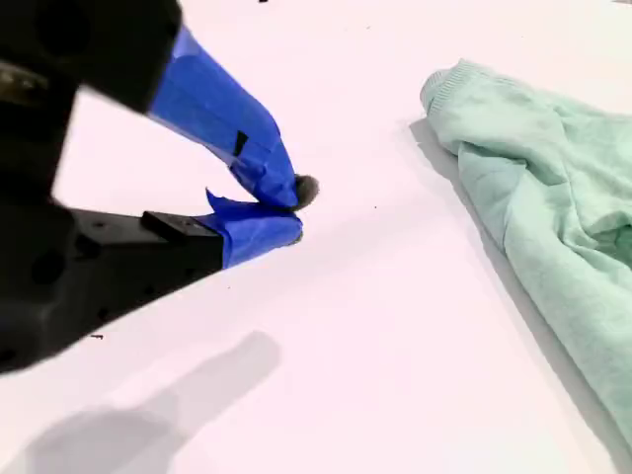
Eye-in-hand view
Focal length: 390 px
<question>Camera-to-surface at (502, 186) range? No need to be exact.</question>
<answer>19 centimetres</answer>
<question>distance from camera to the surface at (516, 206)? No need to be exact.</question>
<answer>18 centimetres</answer>
